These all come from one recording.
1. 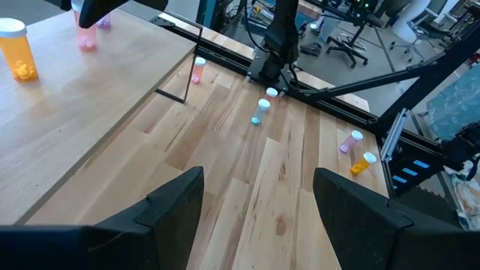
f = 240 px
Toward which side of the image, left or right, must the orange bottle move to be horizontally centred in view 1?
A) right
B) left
A) right
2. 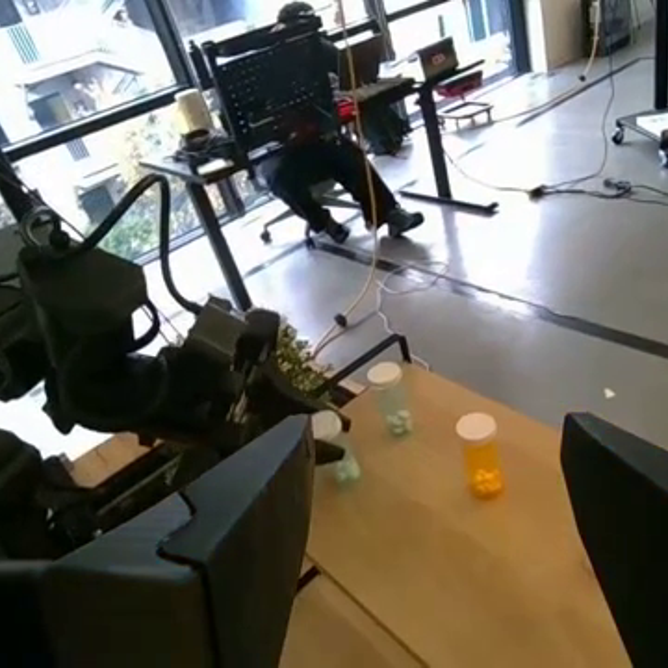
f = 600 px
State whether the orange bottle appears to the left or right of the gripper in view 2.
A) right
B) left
A) right
